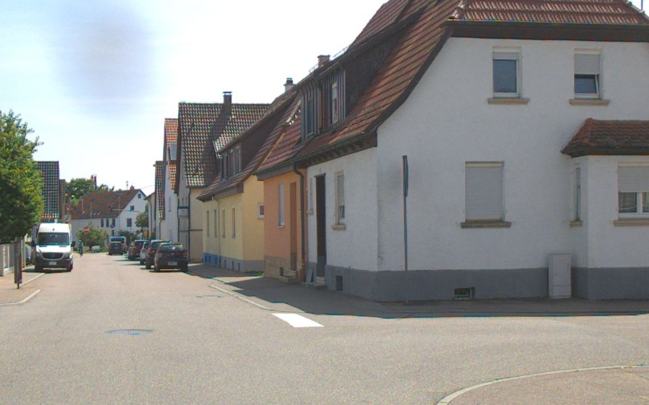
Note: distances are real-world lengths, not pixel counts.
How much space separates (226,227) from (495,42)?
27.3 metres

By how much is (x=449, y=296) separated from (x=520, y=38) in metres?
6.12

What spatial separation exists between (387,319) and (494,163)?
6.45 metres

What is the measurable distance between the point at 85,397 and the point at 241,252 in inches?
1300

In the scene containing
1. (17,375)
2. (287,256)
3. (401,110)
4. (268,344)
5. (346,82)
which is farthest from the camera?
(287,256)

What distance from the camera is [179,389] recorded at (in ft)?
31.0

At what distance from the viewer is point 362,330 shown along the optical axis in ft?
49.6

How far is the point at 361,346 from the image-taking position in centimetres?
1308

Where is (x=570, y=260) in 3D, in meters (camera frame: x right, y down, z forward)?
(5.88, 1.32, 22.29)

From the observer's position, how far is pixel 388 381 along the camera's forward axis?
10232mm

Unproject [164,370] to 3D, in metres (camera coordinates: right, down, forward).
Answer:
(-1.90, 1.90, 10.80)

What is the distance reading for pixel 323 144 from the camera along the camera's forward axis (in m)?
26.0

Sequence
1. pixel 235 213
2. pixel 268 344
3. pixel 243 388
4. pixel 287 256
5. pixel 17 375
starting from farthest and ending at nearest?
pixel 235 213 > pixel 287 256 > pixel 268 344 > pixel 17 375 > pixel 243 388

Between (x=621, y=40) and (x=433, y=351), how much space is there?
13215 mm

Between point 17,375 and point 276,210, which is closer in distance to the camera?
point 17,375

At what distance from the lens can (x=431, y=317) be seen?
1785 cm

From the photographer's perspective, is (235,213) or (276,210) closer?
(276,210)

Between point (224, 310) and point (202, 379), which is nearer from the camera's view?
point (202, 379)

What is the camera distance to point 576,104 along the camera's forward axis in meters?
22.7

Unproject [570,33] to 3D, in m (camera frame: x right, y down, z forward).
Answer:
(5.90, -3.87, 22.62)

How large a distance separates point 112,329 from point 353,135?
29.0 feet

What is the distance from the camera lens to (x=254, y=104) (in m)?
69.3

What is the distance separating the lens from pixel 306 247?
93.8ft
